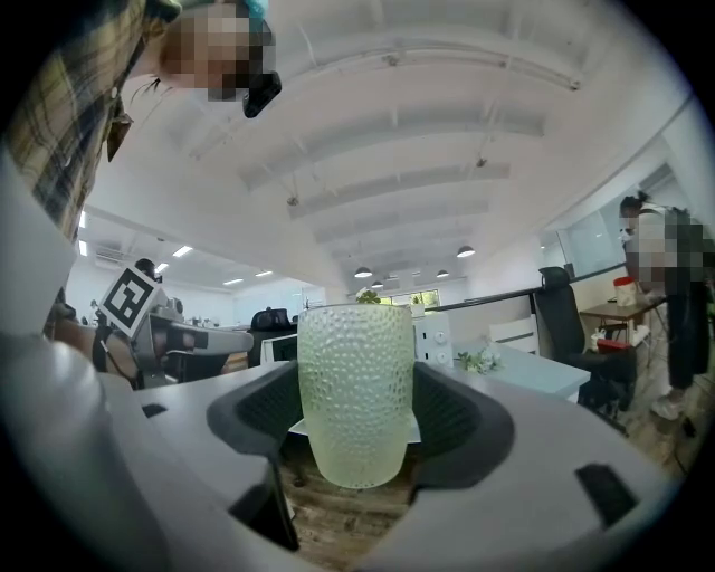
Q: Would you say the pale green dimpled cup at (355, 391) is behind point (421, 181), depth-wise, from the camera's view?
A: No.
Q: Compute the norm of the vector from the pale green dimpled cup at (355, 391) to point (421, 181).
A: Roughly 406.4 cm.
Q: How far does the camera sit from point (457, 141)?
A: Roughly 213.8 cm.
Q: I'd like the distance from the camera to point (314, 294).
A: Roughly 582.8 cm.
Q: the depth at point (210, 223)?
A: Roughly 207.2 cm.
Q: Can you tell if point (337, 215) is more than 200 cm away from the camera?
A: Yes.
